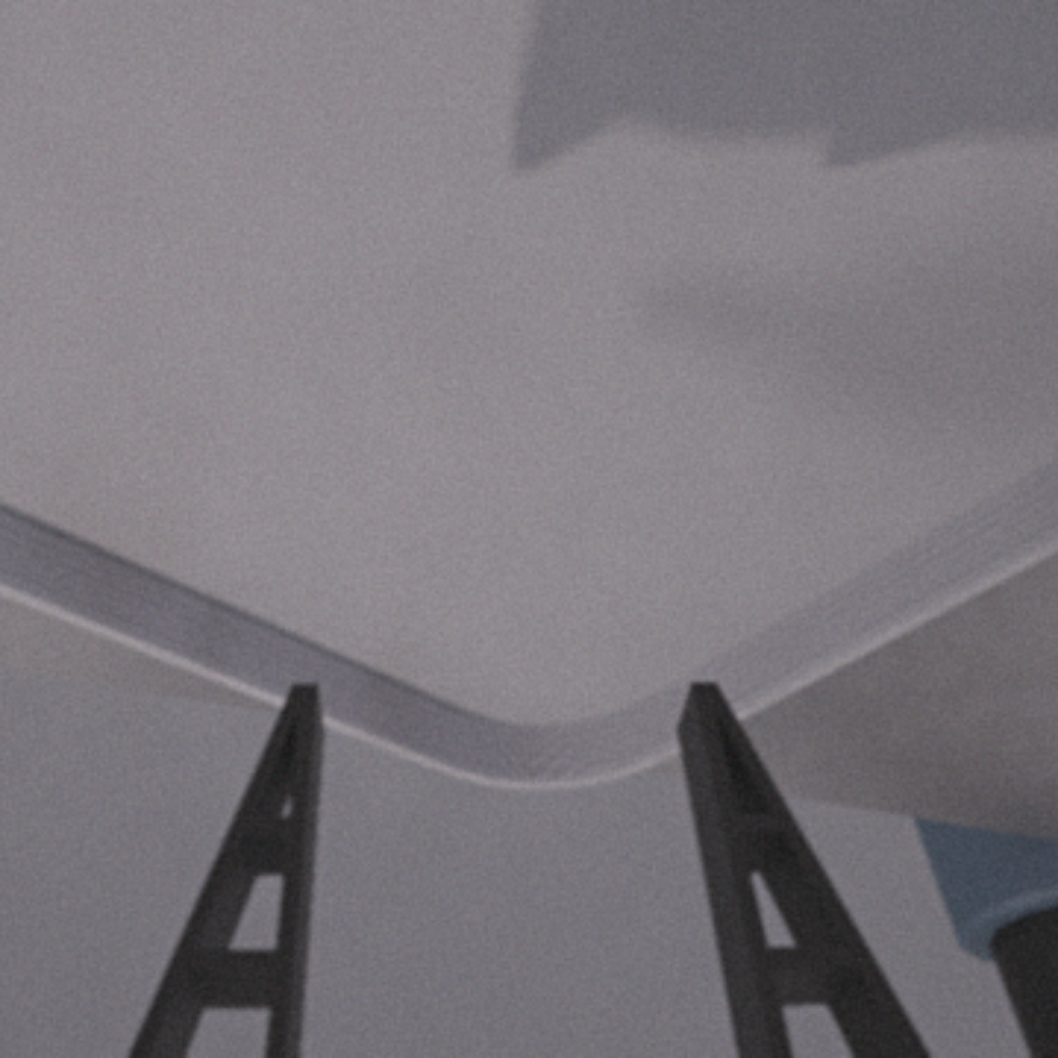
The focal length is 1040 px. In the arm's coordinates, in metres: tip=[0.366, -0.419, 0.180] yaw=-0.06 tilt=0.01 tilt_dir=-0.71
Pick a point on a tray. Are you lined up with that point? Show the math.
Tray: at (448, 312)
Where the gripper would land: (468, 245)
Error right in the picture ≈ -0.004 m
Error up in the picture ≈ -0.016 m
Picture right, in the arm's axes = (cos(yaw), sin(yaw)) = (cos(-0.06), sin(-0.06)) = (0.998, -0.060)
Picture up, in the arm's axes = (-sin(yaw), cos(yaw)) = (0.060, 0.998)
Move = error right · picture right + error up · picture up = -0.004 · (0.998, -0.060) + (-0.016) · (0.060, 0.998) = (-0.005, -0.016) m
Target = tip + move = (0.366, -0.419) + (-0.005, -0.016) = (0.361, -0.435) m
Length of the move = √((-0.005)² + (-0.016)²) = 0.017 m
Lined up (within 0.02 m)? 0.017 < 0.02, so yes
